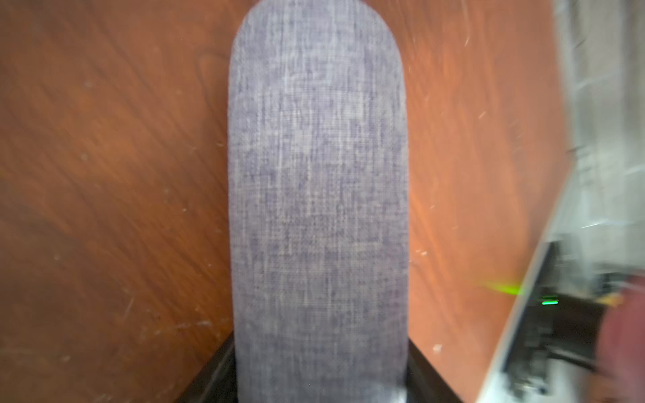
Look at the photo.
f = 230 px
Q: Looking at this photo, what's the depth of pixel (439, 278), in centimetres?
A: 17.4 centimetres.
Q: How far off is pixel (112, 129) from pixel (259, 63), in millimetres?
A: 52 millimetres.
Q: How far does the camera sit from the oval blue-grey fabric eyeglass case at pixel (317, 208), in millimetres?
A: 67 millimetres.
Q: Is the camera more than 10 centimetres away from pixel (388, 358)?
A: Nope.
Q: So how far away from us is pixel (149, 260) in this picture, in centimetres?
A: 7.9 centimetres.
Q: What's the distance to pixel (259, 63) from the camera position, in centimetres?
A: 7.1 centimetres.
